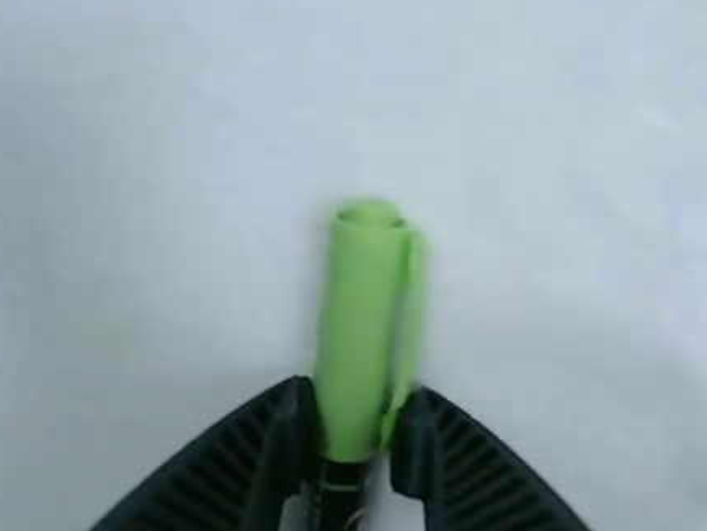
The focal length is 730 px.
how far apart the point at 446,472 and the pen located at 366,311
=> They're about 1.2 inches apart.
how far apart the point at 266,520 and the point at 598,188
=> They're about 2.8 inches apart.
how far apart the point at 106,226 and the point at 252,136
=> They're about 1.2 inches apart.
how far apart the point at 137,410 and the point at 590,211
=> They're about 3.5 inches apart.
How far back from the lens is the point at 590,211?
=> Depth: 4.5 inches.
What's the distance to the pen located at 366,311 from the camera position?
=> It's roughly 4.9 inches from the lens.
